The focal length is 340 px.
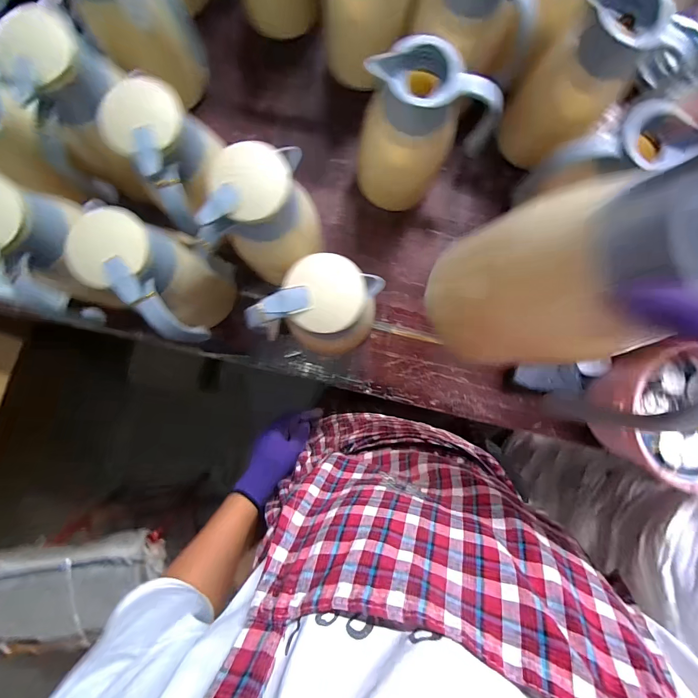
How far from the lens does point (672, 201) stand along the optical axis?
6.42 inches

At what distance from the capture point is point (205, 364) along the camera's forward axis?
4.651 feet

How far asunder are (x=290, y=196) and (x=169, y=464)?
1528 millimetres

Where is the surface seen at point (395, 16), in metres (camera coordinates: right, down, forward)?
(0.071, -0.507, 0.524)

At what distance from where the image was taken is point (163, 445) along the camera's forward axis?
4.939 ft

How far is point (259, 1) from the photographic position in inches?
23.22

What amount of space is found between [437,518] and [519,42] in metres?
0.634

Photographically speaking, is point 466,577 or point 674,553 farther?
point 674,553

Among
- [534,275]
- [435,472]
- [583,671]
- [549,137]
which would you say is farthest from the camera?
[549,137]

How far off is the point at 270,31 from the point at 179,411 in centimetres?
136.2

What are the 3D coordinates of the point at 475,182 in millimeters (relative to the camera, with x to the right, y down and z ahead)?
(230, -303, 625)

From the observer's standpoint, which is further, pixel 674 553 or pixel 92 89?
pixel 674 553

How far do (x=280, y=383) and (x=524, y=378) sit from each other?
1033 millimetres

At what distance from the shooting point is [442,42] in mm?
410

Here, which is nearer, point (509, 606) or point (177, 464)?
point (509, 606)

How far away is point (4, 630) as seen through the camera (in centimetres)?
91.2

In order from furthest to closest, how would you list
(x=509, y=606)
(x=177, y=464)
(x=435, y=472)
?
(x=177, y=464) → (x=435, y=472) → (x=509, y=606)

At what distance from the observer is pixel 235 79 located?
61.7 centimetres

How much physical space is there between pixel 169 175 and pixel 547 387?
672mm

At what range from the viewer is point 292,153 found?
401mm

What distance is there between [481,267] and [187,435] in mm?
1571

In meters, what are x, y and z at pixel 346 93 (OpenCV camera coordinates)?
(-0.005, -0.456, 0.614)

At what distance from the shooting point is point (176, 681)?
0.623 feet
